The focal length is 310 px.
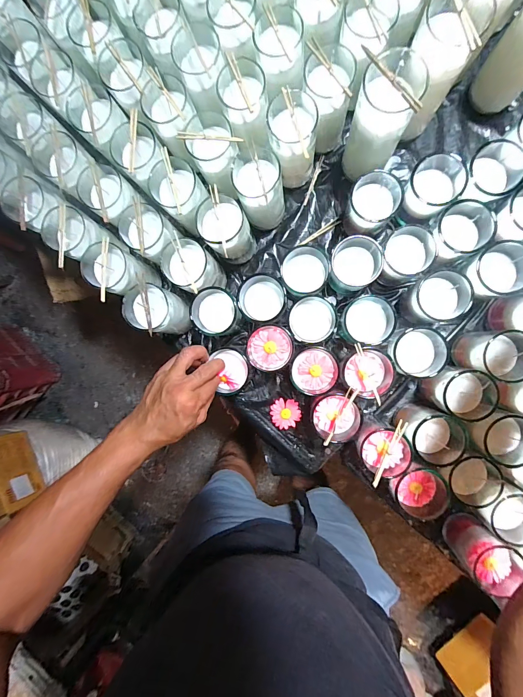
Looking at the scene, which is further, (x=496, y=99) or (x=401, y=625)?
(x=401, y=625)

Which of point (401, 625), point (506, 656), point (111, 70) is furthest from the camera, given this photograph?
point (401, 625)

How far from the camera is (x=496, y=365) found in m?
0.444

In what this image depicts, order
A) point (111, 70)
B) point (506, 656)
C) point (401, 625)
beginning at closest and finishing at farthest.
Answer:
point (506, 656) → point (111, 70) → point (401, 625)

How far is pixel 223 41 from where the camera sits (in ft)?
1.400

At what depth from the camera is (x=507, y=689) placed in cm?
28.0

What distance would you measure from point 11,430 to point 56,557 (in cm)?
97.8

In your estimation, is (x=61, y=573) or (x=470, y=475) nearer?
(x=61, y=573)

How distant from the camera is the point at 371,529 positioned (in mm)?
1221

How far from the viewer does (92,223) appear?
46.0 cm

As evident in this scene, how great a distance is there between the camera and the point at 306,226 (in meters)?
0.525

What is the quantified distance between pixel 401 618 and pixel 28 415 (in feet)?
5.595

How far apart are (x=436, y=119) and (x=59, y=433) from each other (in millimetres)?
1428

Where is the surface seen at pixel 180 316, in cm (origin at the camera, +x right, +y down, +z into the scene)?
(-12.5, -5.0, 47.6)

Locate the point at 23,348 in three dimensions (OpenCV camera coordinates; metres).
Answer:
(-0.963, 0.001, 1.251)

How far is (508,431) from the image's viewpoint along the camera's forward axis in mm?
450

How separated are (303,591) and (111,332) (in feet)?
3.944

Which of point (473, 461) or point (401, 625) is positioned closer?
point (473, 461)

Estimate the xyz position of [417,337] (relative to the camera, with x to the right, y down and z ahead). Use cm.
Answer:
(26.2, -1.8, 52.0)

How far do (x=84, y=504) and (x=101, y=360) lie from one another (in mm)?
1087

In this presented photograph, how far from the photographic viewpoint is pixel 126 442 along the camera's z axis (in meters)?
0.373

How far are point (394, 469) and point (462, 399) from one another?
0.463 feet

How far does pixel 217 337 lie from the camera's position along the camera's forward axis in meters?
0.550
